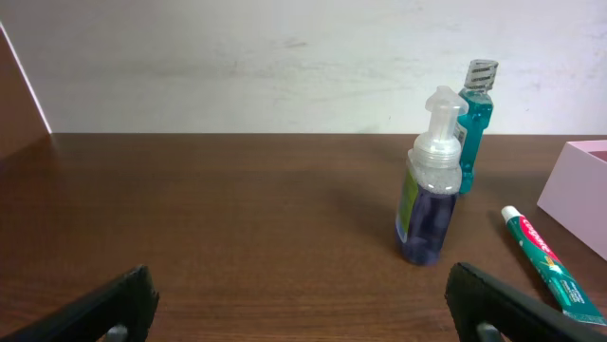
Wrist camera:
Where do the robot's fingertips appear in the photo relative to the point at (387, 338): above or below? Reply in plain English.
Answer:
The robot's fingertips appear above the point at (387, 338) in the photo.
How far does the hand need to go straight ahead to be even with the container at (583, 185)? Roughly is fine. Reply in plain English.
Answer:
The gripper's remaining advance to be level with the container at (583, 185) is 23 centimetres.
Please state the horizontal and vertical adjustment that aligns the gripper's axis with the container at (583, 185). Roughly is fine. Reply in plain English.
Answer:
In the gripper's frame, pointing the fingers straight at the container at (583, 185) calls for a shift of 32 centimetres right and 9 centimetres down.
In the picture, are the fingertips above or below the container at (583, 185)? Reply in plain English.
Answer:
The fingertips appear below the container at (583, 185) in the picture.
